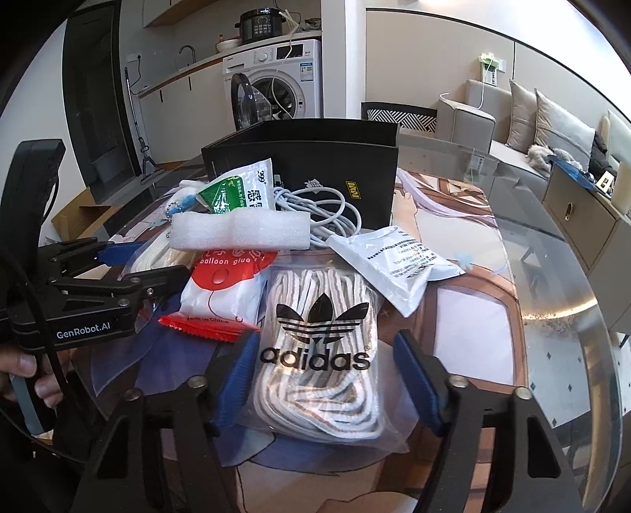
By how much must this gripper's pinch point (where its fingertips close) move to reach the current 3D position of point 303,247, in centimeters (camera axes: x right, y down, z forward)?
(-1.5, -5.2, 1.7)

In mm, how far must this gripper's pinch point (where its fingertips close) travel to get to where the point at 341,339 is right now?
25

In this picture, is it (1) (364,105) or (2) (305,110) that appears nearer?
(2) (305,110)

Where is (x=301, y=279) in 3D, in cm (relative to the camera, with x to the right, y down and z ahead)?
(-1.5, 0.3, 13.6)

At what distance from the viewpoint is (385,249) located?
0.522 ft

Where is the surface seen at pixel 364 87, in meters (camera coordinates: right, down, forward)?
(0.264, -1.298, 1.315)

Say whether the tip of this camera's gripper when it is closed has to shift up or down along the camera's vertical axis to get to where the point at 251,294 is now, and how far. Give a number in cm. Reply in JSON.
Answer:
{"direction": "up", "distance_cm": 2.4}

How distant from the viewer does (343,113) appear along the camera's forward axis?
1081mm

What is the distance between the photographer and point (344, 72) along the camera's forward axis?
2.975 feet

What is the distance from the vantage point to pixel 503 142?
1097 mm

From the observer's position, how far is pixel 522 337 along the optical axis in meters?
0.120

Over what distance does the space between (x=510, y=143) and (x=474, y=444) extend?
163.2cm

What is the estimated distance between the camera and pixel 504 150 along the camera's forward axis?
901 millimetres

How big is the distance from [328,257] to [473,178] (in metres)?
0.509

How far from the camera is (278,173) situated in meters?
0.187

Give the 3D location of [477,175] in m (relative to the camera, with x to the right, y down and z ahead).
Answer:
(0.357, -0.231, 0.460)

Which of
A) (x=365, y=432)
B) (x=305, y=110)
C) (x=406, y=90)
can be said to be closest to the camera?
(x=365, y=432)

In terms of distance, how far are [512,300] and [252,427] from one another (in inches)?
7.38

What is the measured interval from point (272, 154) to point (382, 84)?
66.64 inches

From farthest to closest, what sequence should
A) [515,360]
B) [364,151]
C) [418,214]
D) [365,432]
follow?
[418,214]
[364,151]
[515,360]
[365,432]

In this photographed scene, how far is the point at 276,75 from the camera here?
958mm

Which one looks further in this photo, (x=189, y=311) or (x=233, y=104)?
(x=233, y=104)

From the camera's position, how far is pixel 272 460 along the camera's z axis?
84mm

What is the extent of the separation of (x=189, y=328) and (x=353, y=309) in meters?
0.093

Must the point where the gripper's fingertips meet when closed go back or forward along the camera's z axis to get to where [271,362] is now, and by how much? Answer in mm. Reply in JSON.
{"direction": "back", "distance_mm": 33}

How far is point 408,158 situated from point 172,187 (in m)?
0.491

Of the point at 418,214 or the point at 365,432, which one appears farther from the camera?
the point at 418,214
